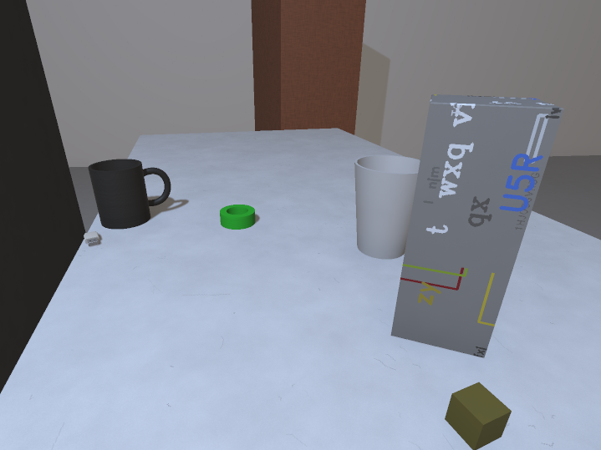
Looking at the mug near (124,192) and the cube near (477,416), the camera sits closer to the cube.
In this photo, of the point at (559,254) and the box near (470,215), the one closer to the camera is the box near (470,215).
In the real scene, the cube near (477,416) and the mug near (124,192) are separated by 470 mm, point to point.
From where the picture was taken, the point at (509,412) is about 223 mm away.
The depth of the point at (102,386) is 259 mm.
